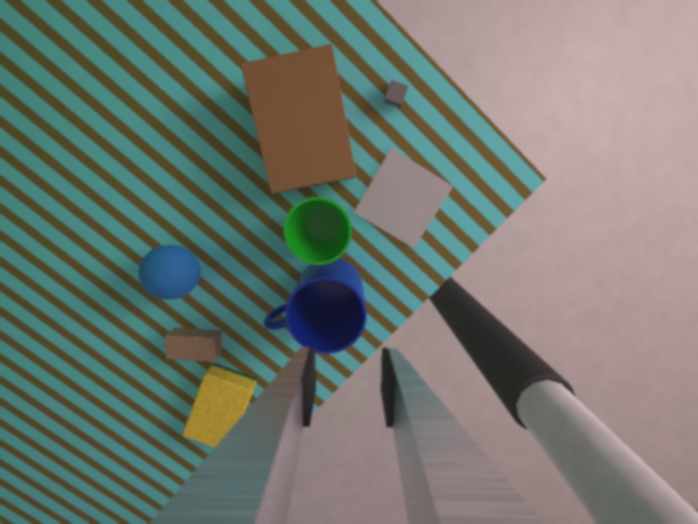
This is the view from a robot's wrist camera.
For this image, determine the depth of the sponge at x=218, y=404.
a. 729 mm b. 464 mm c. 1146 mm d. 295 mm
b.
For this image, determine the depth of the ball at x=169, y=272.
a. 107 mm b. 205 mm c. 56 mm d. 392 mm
d.
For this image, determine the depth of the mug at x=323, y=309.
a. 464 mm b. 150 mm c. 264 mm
a.
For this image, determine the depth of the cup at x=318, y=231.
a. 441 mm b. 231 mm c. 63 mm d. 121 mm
a.
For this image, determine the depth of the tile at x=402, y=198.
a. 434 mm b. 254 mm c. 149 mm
a.
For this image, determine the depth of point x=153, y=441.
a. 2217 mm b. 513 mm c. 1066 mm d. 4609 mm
b.
